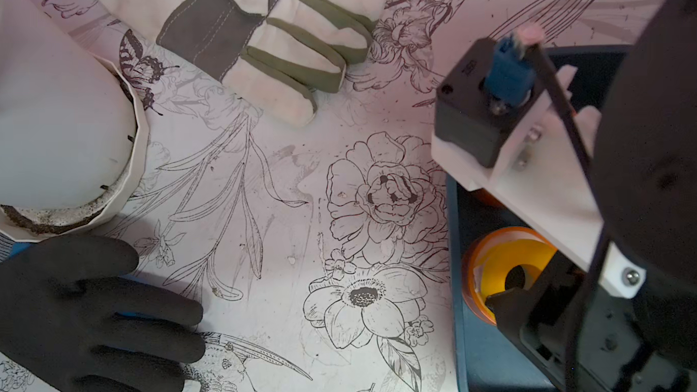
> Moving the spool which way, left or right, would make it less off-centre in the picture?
left
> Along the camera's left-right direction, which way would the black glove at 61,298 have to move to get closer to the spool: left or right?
right
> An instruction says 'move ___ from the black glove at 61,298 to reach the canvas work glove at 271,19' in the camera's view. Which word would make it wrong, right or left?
left
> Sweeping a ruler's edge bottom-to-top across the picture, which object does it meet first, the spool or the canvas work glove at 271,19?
the spool
